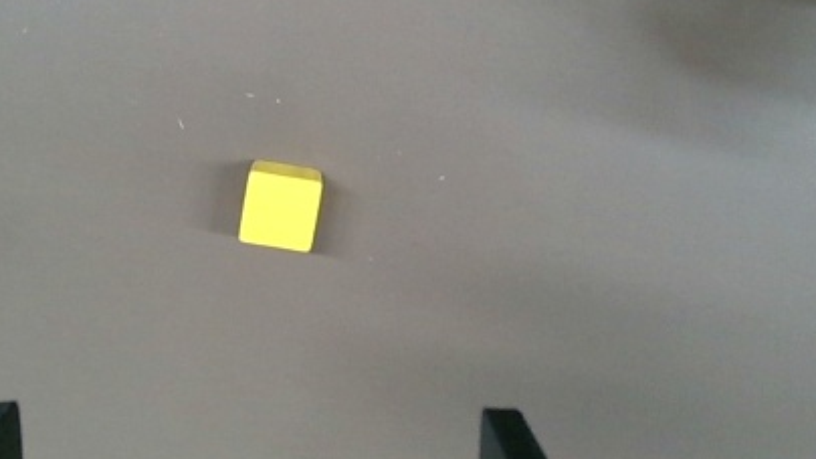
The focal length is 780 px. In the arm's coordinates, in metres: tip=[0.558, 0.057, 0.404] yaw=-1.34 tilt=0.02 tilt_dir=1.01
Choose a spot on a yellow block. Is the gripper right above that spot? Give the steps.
Yellow block: at (285, 195)
Where the gripper would land: (294, 174)
Offset right in the image ≈ -0.006 m
Offset up in the image ≈ -0.013 m
Image right, in the arm's axes = (cos(yaw), sin(yaw)) = (cos(-1.34), sin(-1.34)) = (0.229, -0.973)
Image up, in the arm's axes = (-sin(yaw), cos(yaw)) = (0.973, 0.229)
Move = offset right · image right + offset up · image up = -0.006 · (0.229, -0.973) + (-0.013) · (0.973, 0.229) = (-0.014, 0.003) m
Goal = tip + move = (0.558, 0.057) + (-0.014, 0.003) = (0.544, 0.060) m
Length of the move = √((-0.014)² + 0.003²) = 0.014 m
Lined up (within 0.02 m)? 0.014 < 0.02, so yes
